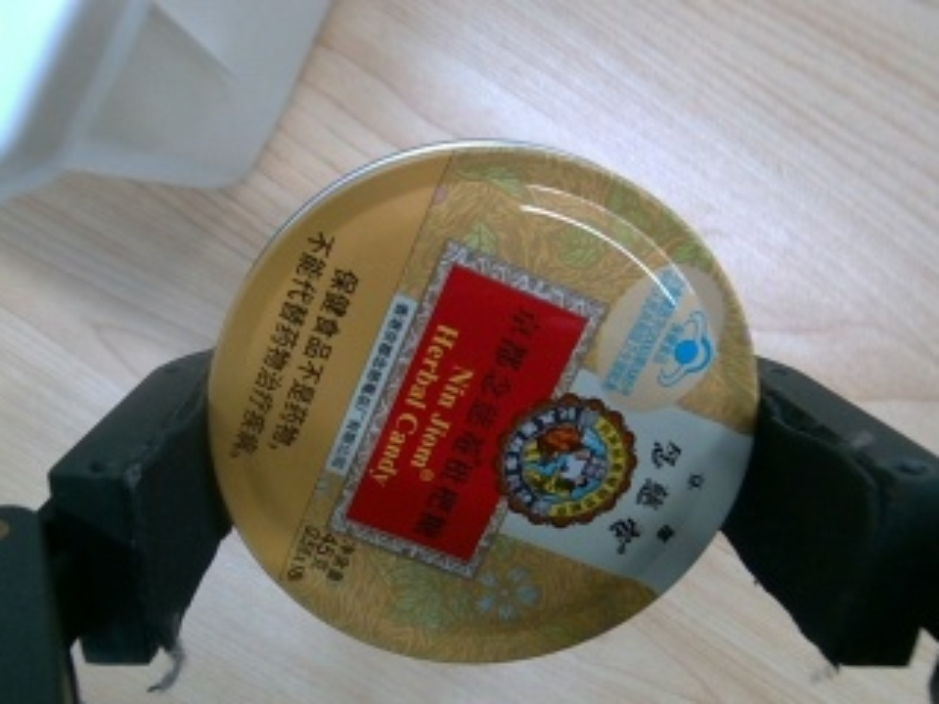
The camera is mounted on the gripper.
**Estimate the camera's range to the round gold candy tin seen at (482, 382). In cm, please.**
7.8 cm

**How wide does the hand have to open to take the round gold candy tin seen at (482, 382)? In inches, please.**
2.7 in

